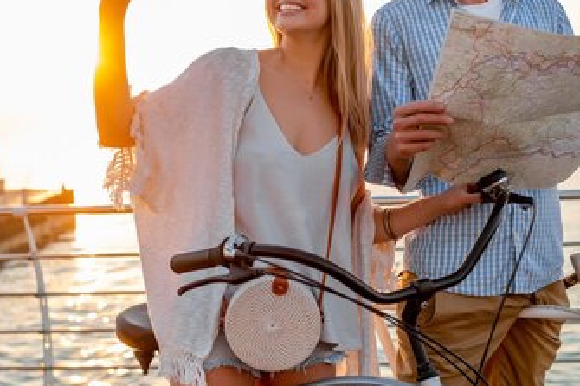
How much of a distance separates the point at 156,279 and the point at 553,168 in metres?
0.70

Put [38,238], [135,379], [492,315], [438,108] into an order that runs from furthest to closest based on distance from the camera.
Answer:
1. [38,238]
2. [135,379]
3. [492,315]
4. [438,108]

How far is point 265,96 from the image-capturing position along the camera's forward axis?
1762 millimetres

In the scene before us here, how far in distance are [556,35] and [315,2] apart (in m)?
0.44

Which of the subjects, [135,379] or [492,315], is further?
[135,379]

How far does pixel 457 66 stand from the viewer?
154cm

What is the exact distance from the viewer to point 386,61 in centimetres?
202

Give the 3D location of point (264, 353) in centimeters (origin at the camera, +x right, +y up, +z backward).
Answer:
(-4, -25, -167)

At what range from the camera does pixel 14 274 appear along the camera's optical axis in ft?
98.8

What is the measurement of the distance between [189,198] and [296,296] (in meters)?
0.24

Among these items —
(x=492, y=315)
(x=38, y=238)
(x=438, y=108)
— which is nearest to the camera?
(x=438, y=108)

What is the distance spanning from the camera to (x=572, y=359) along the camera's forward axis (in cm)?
370

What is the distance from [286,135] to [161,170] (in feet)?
0.69

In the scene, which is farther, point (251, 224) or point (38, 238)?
point (38, 238)

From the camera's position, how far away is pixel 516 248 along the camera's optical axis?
6.63 feet

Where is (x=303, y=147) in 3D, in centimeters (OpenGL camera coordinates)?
(2, 8, -177)

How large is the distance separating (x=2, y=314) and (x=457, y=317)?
2196cm

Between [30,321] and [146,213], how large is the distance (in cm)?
2068

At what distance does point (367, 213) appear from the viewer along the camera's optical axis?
1.91 m

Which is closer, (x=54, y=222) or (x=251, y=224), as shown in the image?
(x=251, y=224)

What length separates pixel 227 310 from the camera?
1.66 m

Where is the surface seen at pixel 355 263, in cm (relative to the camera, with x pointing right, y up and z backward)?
(12, -13, -192)

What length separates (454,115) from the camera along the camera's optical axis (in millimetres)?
1653
